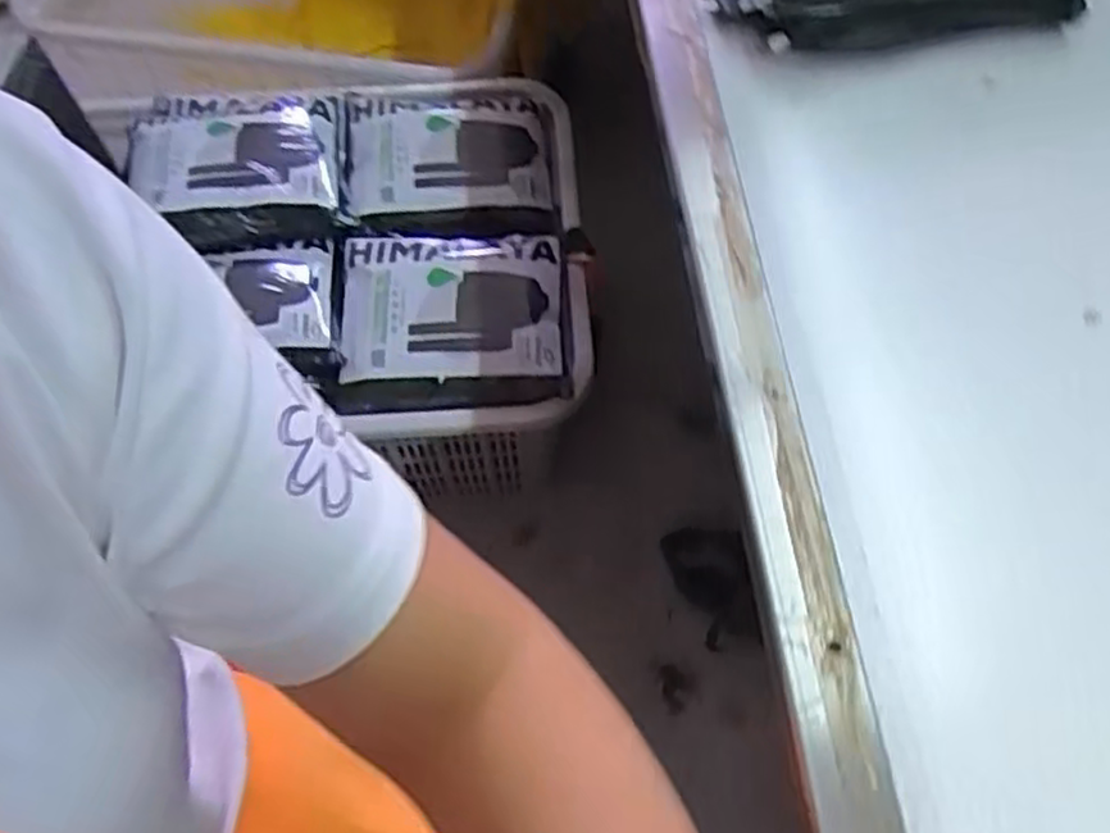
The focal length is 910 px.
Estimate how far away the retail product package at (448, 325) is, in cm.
114.7
